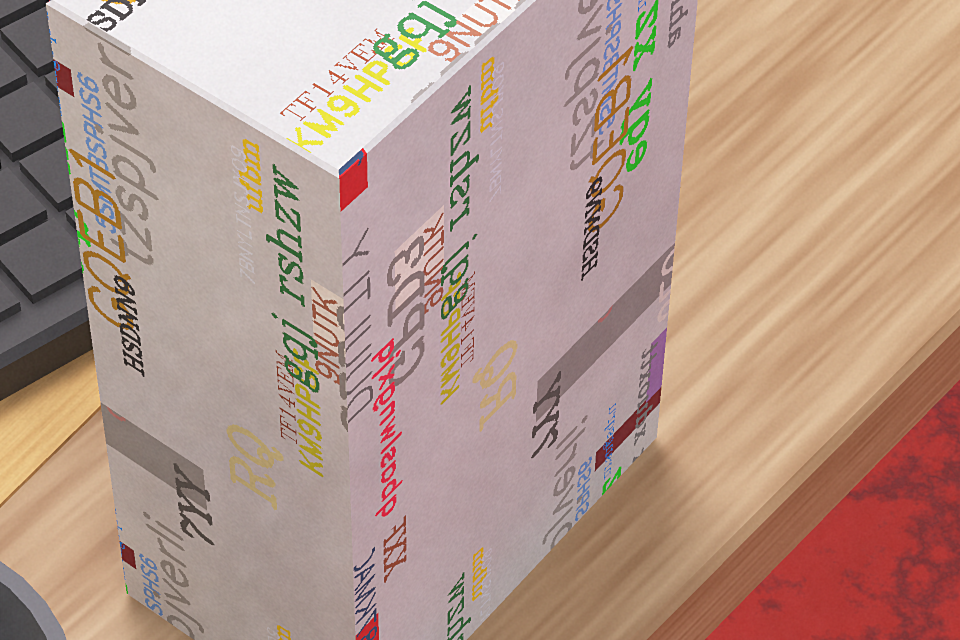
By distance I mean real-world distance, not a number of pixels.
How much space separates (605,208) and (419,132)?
0.086 metres

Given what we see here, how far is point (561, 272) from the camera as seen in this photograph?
0.558m

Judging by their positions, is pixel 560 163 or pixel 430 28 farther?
pixel 560 163

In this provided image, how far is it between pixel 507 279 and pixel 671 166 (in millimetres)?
54

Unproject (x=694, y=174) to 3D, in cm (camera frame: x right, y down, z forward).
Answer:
(5.0, -3.4, 69.8)

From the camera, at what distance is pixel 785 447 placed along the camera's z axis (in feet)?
2.123

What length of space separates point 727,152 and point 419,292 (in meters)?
0.206

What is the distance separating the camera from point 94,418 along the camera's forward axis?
0.650m

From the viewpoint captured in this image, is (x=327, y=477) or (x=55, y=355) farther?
(x=55, y=355)

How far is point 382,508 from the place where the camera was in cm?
54.4

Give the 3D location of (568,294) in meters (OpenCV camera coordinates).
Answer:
(0.017, -0.005, 0.566)

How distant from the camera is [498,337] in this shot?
0.549 metres

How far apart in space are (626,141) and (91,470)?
15.5 cm

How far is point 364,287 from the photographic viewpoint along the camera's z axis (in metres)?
0.493

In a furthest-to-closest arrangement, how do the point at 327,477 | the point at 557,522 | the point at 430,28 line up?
1. the point at 557,522
2. the point at 327,477
3. the point at 430,28

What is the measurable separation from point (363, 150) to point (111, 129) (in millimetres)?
55

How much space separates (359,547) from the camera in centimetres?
54.5

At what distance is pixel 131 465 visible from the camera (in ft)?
1.902

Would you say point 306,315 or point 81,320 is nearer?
point 306,315

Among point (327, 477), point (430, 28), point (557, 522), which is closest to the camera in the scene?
point (430, 28)

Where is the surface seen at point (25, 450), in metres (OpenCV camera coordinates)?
(-0.097, 0.028, 0.643)

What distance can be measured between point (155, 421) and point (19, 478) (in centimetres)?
8.7

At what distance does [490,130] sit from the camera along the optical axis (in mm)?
503
